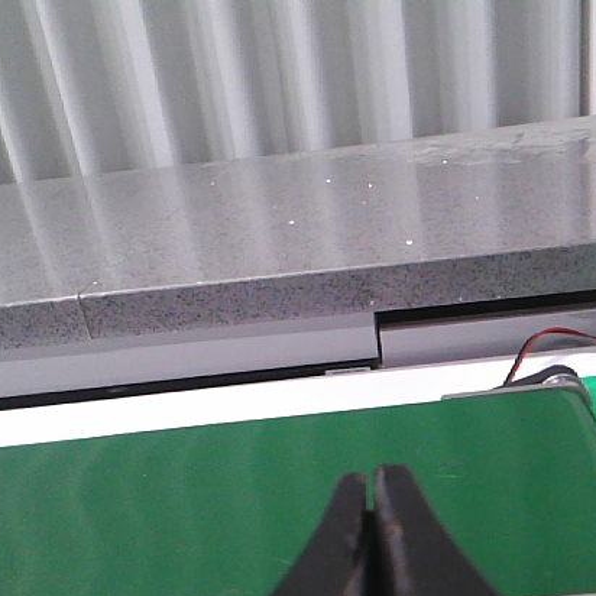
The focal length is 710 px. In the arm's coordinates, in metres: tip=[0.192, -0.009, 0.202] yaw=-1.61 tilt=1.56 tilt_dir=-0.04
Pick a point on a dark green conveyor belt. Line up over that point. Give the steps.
Dark green conveyor belt: pixel (255, 521)
Going straight down, the gripper lands: below the image
Error right in the image ≈ -0.071 m
Error up in the image ≈ 0.173 m
Image right, in the arm's axes = (cos(yaw), sin(yaw)) = (cos(-1.61), sin(-1.61)) = (-0.039, -0.999)
Image up, in the arm's axes = (-sin(yaw), cos(yaw)) = (0.999, -0.039)
Move = error right × image right + error up × image up = -0.071 × (-0.039, -0.999) + 0.173 × (0.999, -0.039) = (0.176, 0.064) m
Goal = tip + move = (0.192, -0.009) + (0.176, 0.064) = (0.368, 0.055) m
Distance to move = √(0.176² + 0.064²) = 0.187 m
Already lined up (within 0.02 m)? 0.187 ≥ 0.02, so no
